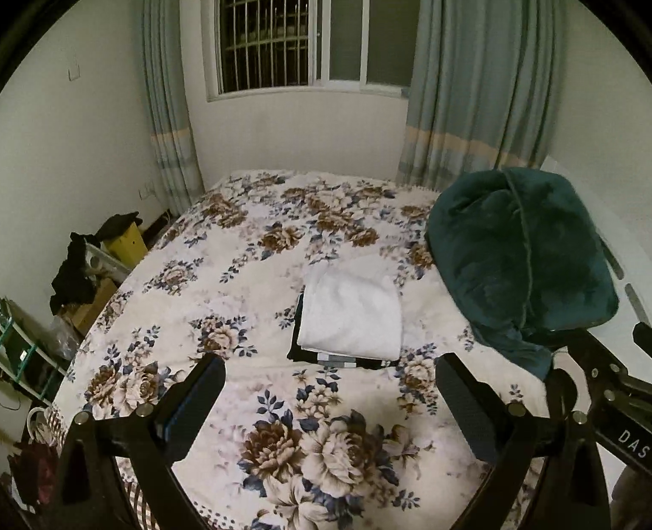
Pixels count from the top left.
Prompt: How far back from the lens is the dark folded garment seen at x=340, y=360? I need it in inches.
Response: 25.5 inches

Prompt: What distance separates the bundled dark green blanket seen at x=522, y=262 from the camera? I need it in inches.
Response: 28.2 inches

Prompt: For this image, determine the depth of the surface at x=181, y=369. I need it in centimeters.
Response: 60.9 centimeters

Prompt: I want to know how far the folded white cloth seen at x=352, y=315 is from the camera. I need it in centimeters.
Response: 61.6 centimeters

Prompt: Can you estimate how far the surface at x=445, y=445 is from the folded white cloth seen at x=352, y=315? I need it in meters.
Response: 0.421 meters

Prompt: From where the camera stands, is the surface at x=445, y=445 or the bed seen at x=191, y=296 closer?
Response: The surface at x=445, y=445

